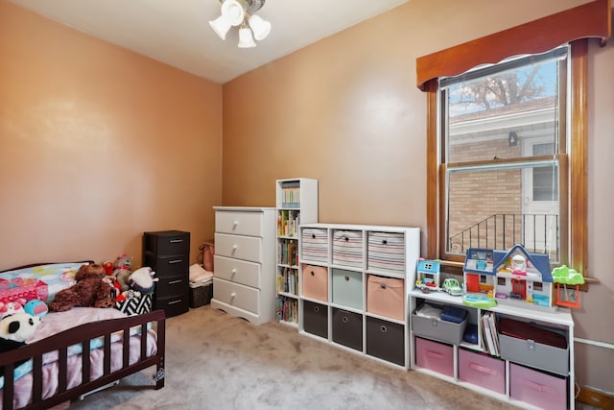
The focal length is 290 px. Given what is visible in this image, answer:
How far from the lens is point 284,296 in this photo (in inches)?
117

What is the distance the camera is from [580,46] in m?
1.78

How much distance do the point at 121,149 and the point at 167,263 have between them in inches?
52.5

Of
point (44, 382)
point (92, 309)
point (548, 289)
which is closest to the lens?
point (44, 382)

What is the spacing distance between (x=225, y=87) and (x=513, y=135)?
3459 millimetres

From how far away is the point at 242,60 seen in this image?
3.47 m

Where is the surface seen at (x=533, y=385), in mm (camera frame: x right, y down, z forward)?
(1325, 1053, 1711)

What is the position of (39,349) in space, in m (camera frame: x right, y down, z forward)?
(-1.34, 0.73, 1.47)

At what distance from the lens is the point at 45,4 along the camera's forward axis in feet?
8.27

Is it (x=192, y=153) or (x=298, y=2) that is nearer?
(x=298, y=2)

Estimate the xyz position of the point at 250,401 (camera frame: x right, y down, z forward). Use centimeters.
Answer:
(-34, 118, 176)

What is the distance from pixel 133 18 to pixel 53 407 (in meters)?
3.01

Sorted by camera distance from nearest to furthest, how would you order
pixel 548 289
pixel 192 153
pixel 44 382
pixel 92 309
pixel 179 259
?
1. pixel 44 382
2. pixel 548 289
3. pixel 92 309
4. pixel 179 259
5. pixel 192 153

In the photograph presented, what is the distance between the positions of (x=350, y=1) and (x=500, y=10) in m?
1.11

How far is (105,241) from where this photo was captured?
10.1ft

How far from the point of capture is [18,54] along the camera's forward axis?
2.55 metres

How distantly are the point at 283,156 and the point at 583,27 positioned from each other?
2538 millimetres

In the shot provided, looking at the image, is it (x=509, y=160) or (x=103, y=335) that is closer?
(x=103, y=335)

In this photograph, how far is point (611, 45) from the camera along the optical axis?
172cm

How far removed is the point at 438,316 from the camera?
2.06 metres

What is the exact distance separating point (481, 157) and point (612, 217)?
809 mm

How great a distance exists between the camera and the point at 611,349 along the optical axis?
1706mm

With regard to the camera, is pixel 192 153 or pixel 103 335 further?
pixel 192 153
